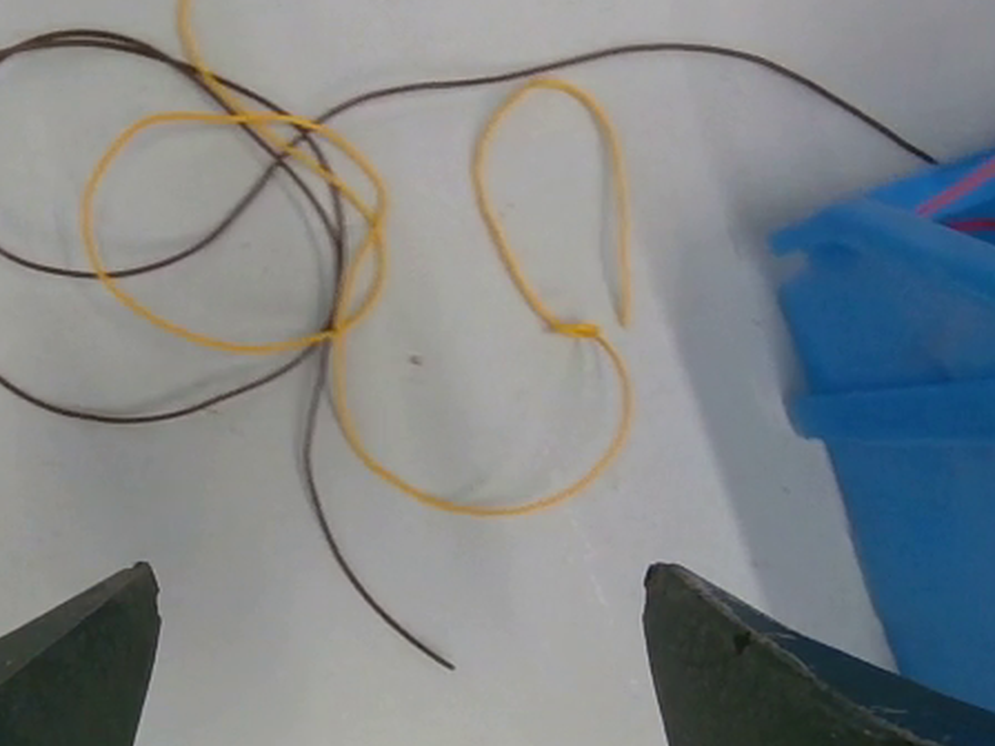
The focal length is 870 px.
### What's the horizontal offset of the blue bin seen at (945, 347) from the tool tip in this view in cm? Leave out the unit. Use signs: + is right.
15.1

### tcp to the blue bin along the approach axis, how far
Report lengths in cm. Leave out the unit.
9.9

